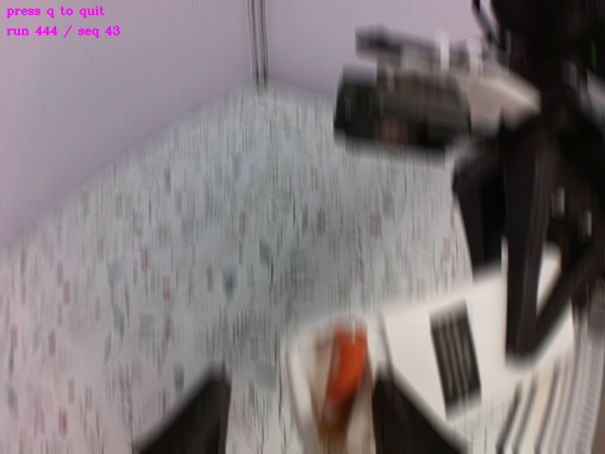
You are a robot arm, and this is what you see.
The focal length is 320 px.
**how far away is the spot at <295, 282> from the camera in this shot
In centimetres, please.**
about 37.5cm

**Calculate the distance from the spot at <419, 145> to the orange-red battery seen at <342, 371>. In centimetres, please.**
about 9.8cm

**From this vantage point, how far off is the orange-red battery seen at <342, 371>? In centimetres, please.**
about 9.0cm

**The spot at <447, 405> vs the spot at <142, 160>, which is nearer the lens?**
the spot at <447, 405>

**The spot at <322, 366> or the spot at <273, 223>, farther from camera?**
the spot at <273, 223>

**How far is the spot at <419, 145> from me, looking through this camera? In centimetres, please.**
about 13.3cm

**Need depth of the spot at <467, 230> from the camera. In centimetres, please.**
about 14.3cm

